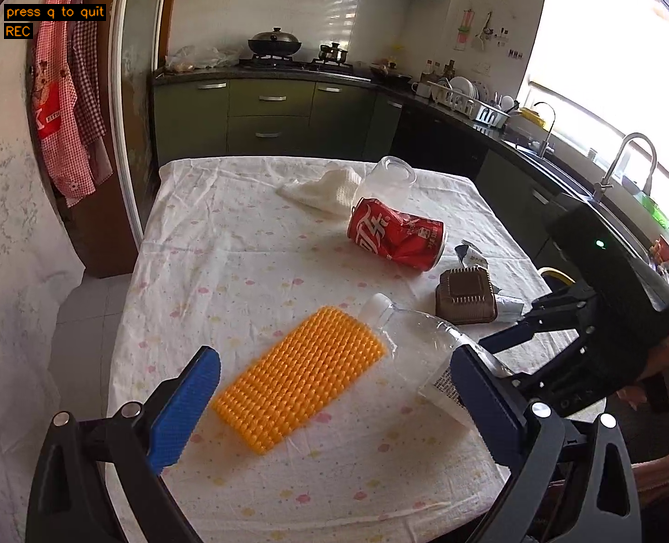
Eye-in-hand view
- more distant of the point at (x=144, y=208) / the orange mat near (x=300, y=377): The point at (x=144, y=208).
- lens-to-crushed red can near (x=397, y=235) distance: 312 millimeters.
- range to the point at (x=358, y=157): 1754 millimeters.
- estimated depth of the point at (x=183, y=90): 1045 millimeters.
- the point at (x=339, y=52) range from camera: 1395 millimeters.
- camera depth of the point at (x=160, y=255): 280 millimeters.
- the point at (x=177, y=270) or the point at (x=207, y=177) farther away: The point at (x=207, y=177).
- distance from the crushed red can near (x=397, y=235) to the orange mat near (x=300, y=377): 189 millimeters.
